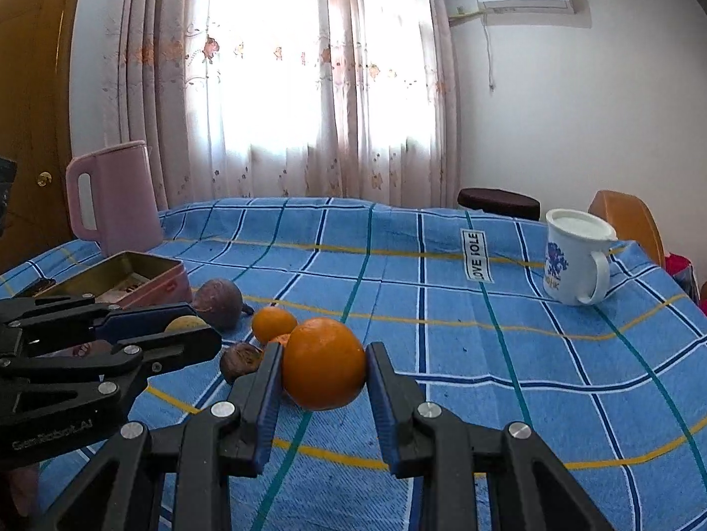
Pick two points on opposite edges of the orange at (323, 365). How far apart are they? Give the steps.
Physical size: about 3.6 cm
Endpoints: (322, 410), (326, 317)
Apparent size = sqrt((326 - 322)^2 + (410 - 317)^2) = 93 px
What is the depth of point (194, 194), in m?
1.132
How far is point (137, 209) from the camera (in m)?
0.499
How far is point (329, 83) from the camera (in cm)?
131.3
